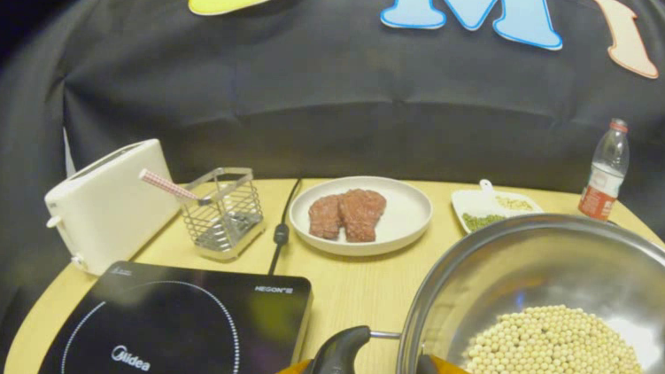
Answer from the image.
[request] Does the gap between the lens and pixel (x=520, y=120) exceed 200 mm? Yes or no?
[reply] Yes.
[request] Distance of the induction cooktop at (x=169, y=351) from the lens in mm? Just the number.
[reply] 171
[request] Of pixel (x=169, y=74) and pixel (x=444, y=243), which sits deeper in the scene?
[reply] pixel (x=169, y=74)
